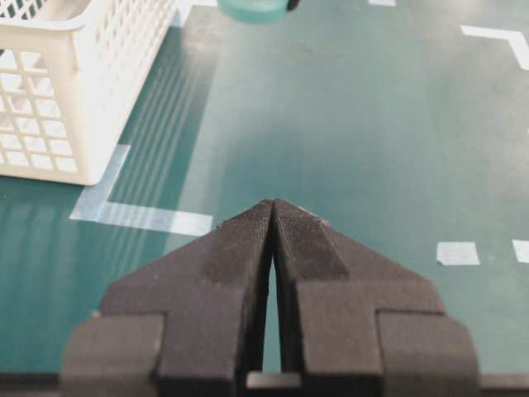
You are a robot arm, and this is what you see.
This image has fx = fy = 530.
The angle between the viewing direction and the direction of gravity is 44 degrees.
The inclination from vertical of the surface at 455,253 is 90 degrees.
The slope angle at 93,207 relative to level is 1 degree.
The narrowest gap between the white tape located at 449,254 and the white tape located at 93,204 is 5.6 inches.
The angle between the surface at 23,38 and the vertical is 10 degrees.
